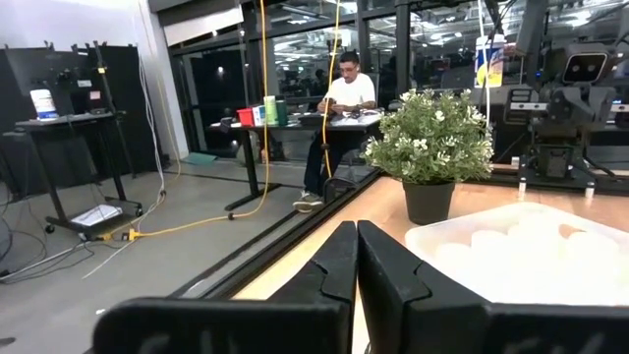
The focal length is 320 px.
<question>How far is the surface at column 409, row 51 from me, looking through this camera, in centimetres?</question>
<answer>About 107.4 cm from the camera.</answer>
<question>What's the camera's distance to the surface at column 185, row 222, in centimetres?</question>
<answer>It's about 265.4 cm away.</answer>
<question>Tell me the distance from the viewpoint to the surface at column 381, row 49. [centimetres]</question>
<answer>340.7 cm from the camera.</answer>
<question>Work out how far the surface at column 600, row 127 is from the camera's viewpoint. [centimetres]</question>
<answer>45.8 cm, roughly.</answer>
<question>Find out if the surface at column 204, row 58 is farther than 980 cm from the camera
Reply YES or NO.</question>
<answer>NO</answer>
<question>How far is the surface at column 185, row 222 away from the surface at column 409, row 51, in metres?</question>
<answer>Roughly 2.265 m.</answer>
